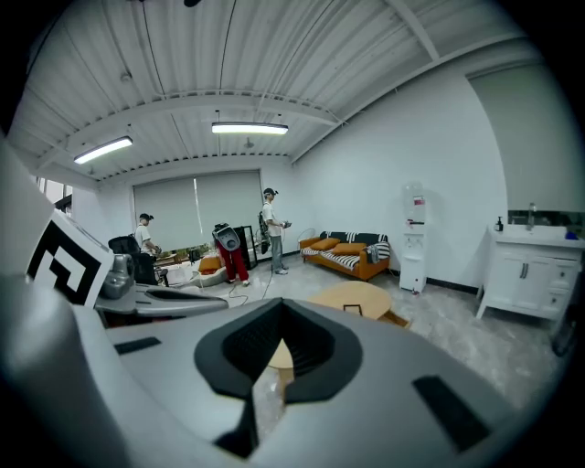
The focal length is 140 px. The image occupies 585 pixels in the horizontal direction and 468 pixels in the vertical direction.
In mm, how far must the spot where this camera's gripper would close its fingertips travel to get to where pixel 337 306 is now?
929

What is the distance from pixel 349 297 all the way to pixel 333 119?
280.0cm

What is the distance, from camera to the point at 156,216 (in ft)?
8.585

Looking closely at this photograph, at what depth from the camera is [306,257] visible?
288.7 cm

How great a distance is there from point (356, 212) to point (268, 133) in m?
2.349

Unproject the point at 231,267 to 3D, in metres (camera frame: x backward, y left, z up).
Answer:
(-2.411, 0.979, -0.619)

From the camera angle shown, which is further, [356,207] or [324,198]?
[324,198]

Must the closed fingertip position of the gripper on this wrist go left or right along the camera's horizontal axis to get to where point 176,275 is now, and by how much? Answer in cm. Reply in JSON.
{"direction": "left", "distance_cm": 140.0}

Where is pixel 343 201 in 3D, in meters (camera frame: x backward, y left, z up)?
(-2.569, -1.154, 0.640)

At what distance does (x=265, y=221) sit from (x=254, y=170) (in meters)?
1.943

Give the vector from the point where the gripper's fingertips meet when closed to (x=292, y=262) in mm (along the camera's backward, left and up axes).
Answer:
(-3154, -177, -645)

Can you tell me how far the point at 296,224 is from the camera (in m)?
3.951

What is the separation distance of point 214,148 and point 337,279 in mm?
3649

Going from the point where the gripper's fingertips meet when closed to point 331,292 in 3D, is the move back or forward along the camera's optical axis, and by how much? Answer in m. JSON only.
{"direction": "forward", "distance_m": 0.906}

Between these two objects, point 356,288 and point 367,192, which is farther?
point 367,192

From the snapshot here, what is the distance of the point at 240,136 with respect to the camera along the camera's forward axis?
2.397 m

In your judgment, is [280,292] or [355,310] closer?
[355,310]

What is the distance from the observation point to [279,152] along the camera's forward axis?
11.166ft

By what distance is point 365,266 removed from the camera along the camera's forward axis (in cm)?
161.7

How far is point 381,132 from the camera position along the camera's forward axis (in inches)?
60.96

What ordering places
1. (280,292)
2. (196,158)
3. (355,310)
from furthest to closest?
(196,158), (280,292), (355,310)

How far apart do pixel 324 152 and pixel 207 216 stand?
313.8 centimetres

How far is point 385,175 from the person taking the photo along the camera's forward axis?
171.0cm

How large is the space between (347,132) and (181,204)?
3954mm

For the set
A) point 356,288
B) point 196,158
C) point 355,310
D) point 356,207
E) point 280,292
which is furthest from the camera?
point 196,158

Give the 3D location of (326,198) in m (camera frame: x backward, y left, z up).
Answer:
(-2.965, -0.938, 0.786)

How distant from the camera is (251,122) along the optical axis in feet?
5.380
